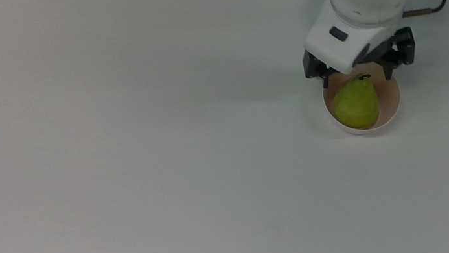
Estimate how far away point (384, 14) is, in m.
0.62
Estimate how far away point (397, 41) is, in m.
0.76
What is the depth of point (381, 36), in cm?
65.2
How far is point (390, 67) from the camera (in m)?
0.81
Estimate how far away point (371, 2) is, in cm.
59.9
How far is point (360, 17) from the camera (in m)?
0.62
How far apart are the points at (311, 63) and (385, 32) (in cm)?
14.0
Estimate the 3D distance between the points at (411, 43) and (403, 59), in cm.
5.1
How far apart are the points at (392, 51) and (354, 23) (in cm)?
18.6
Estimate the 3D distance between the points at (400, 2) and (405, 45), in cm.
13.8
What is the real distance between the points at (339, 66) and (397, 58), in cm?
18.5
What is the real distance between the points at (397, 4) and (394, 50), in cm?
19.0
